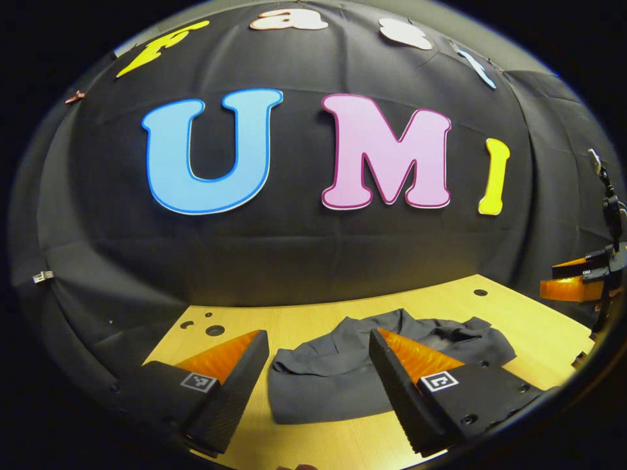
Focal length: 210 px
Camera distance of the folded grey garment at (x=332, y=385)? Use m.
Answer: Around 0.272 m
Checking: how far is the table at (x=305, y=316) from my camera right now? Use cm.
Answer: Around 52.7 cm
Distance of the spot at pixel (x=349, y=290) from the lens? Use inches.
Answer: Around 22.2 in
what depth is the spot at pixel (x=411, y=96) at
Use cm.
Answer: Around 37.4 cm
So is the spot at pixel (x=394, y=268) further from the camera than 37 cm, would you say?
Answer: Yes
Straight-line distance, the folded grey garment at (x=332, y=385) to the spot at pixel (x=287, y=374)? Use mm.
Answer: Around 86 mm
